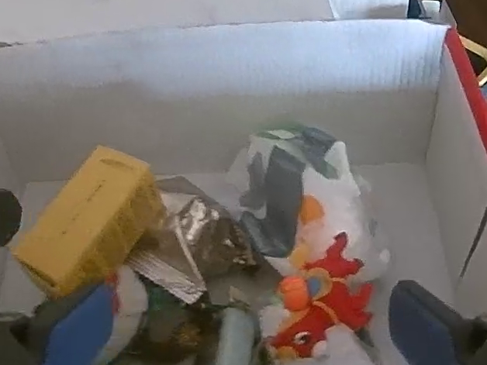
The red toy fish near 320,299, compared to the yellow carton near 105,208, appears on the right side in the image.
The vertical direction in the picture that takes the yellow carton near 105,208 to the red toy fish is down.
